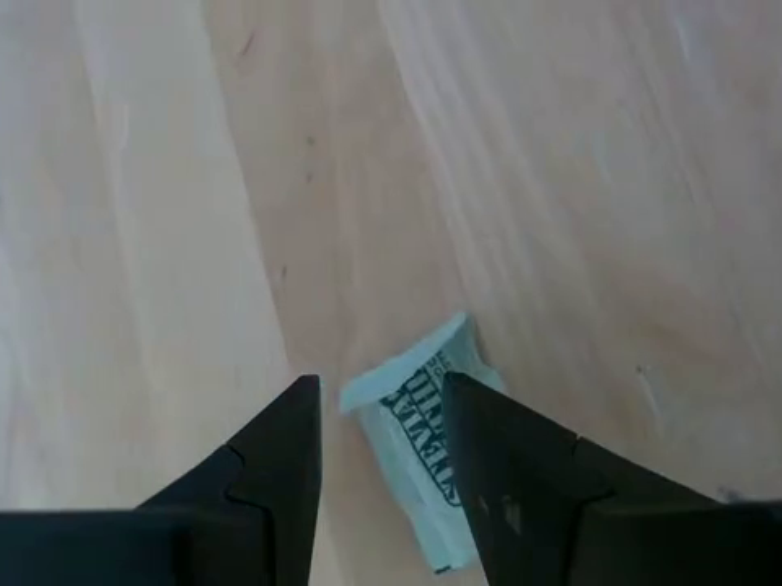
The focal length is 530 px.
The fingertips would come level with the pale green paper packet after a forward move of 9 millimetres.
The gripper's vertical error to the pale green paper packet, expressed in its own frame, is 7 millimetres down.
